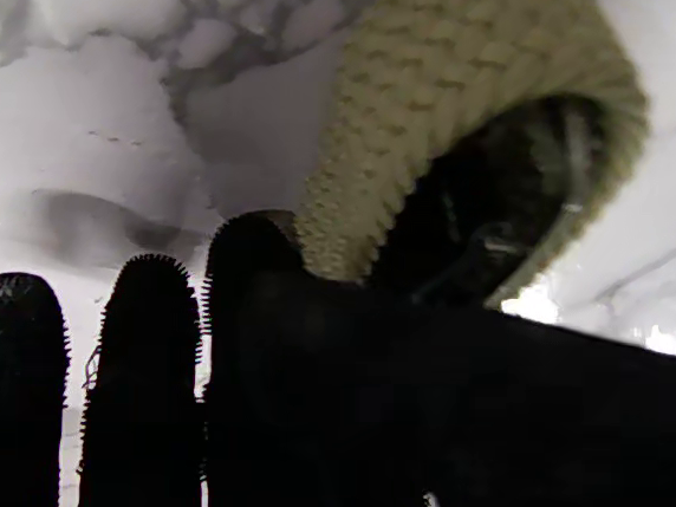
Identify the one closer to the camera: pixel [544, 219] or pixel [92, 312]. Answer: Pixel [544, 219].
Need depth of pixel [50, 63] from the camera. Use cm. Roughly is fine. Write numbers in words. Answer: Ten centimetres.
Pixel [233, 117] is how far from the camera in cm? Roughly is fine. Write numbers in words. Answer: Twelve centimetres.
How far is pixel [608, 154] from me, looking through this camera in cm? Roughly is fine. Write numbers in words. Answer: Nine centimetres.
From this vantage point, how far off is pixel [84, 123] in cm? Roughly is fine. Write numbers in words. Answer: Eleven centimetres.
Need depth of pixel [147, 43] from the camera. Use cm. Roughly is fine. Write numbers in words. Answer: Ten centimetres.
